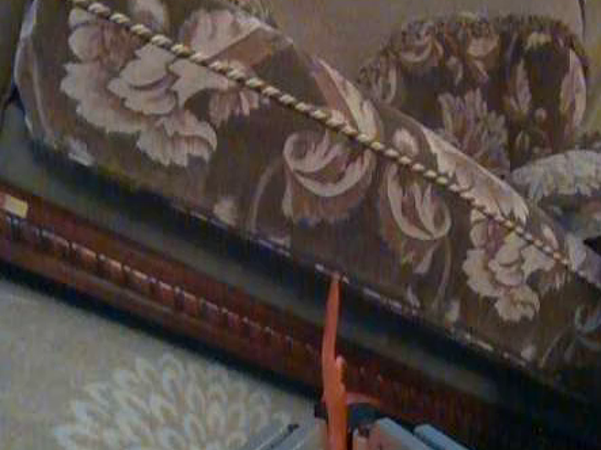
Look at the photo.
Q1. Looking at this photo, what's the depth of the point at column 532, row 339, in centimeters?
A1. 78 centimeters

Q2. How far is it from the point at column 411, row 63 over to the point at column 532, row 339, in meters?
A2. 0.73 meters

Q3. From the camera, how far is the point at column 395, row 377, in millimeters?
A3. 861 millimeters

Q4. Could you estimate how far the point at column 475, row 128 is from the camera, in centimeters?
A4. 134 centimeters

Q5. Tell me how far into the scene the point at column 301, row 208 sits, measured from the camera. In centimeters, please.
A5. 64 centimeters

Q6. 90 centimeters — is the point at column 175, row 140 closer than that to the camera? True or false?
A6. true

